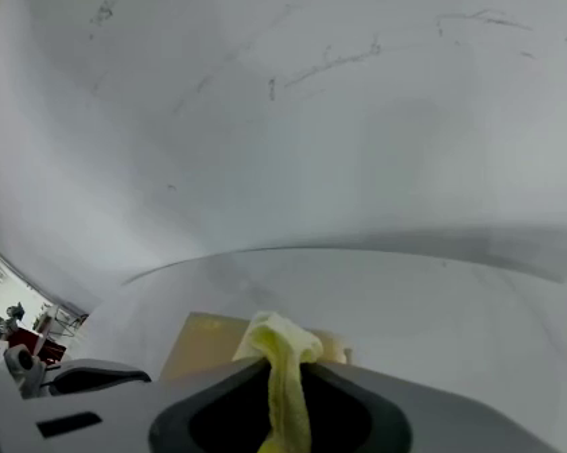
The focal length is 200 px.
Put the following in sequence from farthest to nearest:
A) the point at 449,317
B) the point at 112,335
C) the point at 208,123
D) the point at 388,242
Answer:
1. the point at 112,335
2. the point at 388,242
3. the point at 208,123
4. the point at 449,317

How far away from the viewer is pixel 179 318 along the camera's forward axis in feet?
0.806

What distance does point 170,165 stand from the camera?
0.696ft

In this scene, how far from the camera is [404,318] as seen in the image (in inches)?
5.35

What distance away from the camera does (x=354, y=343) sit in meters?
0.140

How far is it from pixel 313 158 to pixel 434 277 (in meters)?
0.151

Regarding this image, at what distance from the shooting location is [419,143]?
0.490 feet

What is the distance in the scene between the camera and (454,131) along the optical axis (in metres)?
0.133

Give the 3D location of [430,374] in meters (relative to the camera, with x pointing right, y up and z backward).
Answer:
(0.103, -0.099, -0.099)

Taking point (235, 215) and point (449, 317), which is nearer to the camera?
point (449, 317)

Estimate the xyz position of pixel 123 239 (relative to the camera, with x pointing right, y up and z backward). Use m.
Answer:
(-0.307, -0.016, -0.334)

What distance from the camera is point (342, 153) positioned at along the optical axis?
17.3cm

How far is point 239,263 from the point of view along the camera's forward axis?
0.271 meters

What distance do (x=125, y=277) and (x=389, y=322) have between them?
0.594 metres

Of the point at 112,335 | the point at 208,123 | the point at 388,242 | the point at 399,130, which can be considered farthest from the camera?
the point at 112,335

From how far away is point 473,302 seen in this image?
0.117m

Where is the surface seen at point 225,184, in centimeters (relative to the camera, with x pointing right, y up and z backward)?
(-6.3, 4.7, -21.8)

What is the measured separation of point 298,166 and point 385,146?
3.13 inches

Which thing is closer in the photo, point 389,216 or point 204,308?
point 389,216

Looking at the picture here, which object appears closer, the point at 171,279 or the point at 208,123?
the point at 208,123

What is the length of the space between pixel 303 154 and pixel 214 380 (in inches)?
6.99

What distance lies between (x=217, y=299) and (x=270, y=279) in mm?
77

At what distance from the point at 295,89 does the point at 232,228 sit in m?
0.176
